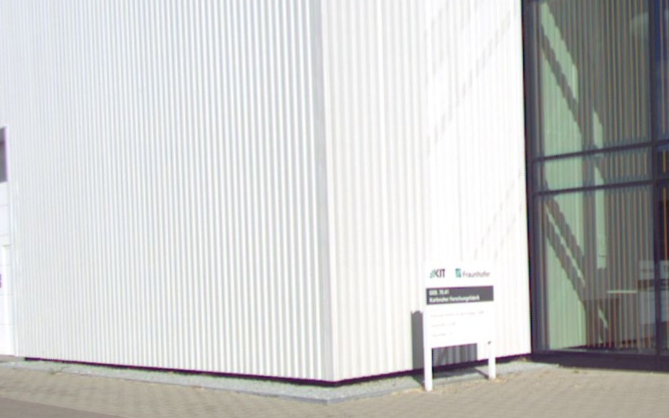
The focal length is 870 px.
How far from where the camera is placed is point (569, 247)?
1344 centimetres

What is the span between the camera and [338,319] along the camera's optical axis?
10.2m

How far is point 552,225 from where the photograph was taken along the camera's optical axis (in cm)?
1314

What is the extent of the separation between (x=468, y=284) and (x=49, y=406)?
5.26 meters

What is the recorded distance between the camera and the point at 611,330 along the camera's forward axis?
14.1 m

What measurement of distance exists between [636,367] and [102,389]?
23.7 feet

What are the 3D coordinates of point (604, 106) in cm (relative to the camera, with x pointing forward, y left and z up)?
(1431, -455, 170)

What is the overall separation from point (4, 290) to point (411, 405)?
12803 millimetres

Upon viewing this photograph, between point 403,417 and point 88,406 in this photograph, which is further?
point 88,406

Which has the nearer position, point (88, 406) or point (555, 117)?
point (88, 406)

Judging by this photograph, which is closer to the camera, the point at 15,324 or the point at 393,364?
the point at 393,364

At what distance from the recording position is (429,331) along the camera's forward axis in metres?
10.1

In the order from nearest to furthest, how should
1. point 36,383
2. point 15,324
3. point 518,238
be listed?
point 518,238, point 36,383, point 15,324

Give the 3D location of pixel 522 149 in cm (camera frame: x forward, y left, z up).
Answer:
(1283, -283, 87)

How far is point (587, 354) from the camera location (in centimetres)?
1350

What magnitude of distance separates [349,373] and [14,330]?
9.25 m

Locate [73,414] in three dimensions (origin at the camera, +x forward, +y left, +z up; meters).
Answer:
(9.97, 2.83, -2.23)

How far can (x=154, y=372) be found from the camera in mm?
13557

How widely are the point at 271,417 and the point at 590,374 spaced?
182 inches

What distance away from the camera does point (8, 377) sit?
47.9 feet

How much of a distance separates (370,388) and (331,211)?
2087mm

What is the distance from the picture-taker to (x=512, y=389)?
993 cm

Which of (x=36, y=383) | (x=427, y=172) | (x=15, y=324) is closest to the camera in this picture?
(x=427, y=172)
